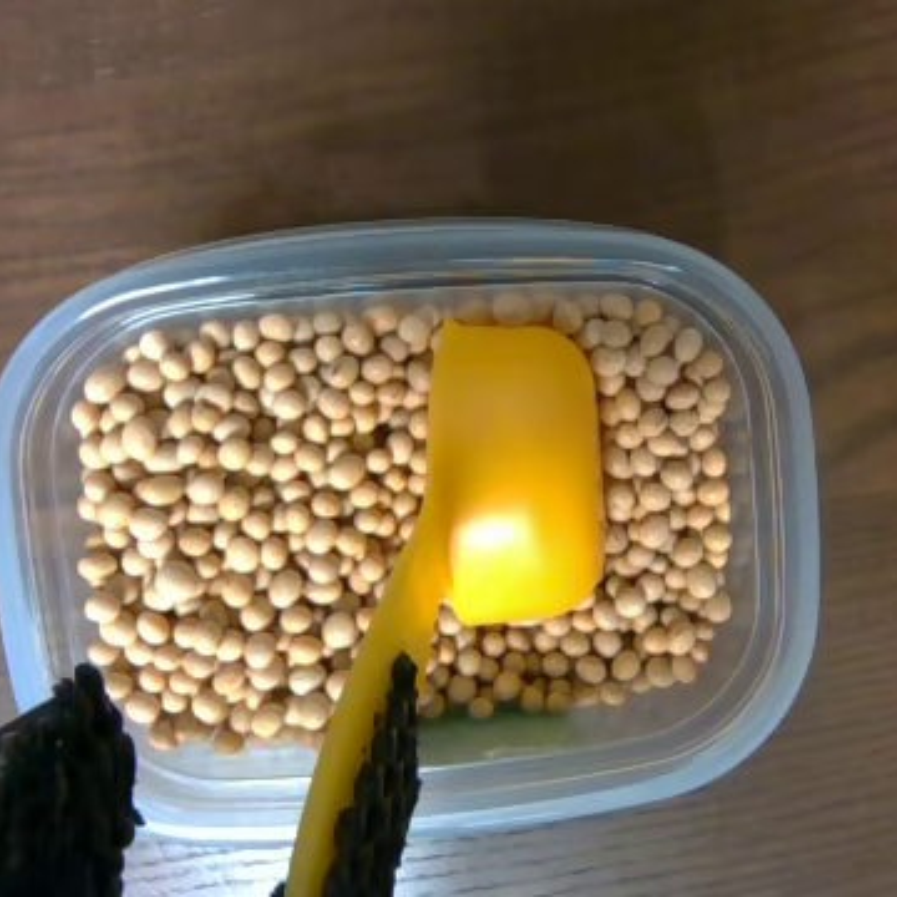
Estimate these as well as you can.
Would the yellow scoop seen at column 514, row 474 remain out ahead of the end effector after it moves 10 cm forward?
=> No.
